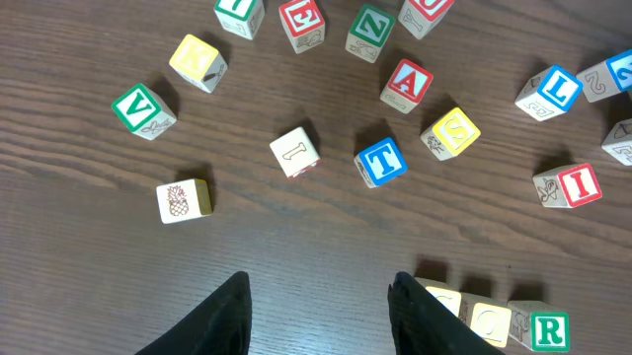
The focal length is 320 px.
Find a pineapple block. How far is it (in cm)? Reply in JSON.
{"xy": [183, 195], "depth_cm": 24.7}
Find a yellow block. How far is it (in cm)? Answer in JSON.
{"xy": [194, 57], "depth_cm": 25.6}
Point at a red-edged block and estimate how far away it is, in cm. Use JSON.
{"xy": [578, 178], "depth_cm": 25.6}
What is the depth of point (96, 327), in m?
0.27
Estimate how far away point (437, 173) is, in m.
0.28
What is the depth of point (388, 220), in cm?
28.0
